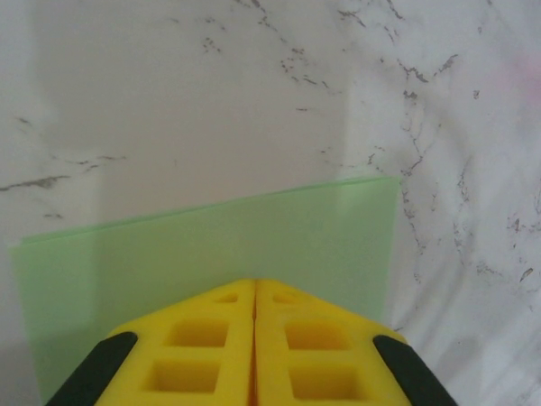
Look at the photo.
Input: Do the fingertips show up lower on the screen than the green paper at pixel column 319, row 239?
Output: yes
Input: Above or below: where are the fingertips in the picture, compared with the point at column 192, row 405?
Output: above
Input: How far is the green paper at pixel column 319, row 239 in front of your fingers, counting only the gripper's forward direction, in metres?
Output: 0.013
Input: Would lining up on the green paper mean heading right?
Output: yes
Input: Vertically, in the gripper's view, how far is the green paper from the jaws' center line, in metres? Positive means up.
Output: +0.010
